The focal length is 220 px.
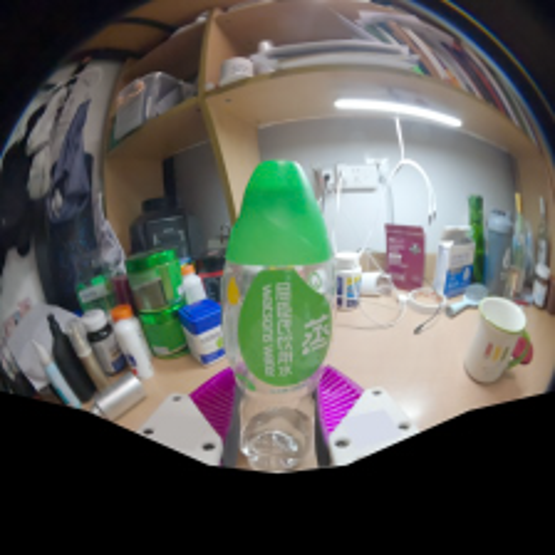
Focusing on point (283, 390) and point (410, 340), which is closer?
point (283, 390)

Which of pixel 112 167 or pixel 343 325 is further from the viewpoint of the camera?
pixel 112 167

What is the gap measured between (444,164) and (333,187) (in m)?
0.418

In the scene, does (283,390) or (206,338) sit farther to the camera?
(206,338)

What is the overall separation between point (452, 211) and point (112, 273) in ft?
3.235

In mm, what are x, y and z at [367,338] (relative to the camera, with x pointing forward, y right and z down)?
(325, 148, 101)

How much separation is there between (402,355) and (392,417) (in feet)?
0.808

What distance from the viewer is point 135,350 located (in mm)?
249

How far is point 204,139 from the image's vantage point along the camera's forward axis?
543mm

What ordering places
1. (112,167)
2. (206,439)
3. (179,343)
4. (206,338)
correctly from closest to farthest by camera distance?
1. (206,439)
2. (206,338)
3. (179,343)
4. (112,167)

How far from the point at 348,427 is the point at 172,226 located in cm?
51.9

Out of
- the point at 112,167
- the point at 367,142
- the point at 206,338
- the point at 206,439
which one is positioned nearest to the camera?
the point at 206,439

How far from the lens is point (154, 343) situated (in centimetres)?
30.0

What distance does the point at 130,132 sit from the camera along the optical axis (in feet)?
1.106

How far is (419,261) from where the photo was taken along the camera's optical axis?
423mm

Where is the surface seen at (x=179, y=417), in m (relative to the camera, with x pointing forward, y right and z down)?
(0.073, -0.044, 0.063)

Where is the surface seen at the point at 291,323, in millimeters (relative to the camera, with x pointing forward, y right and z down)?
(84, 5, 19)

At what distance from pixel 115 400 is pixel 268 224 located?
10.80 inches

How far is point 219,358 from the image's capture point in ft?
1.002

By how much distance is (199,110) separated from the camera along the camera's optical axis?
0.329 metres

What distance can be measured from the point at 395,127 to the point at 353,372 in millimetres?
700

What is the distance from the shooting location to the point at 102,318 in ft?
0.803

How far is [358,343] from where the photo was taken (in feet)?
1.042
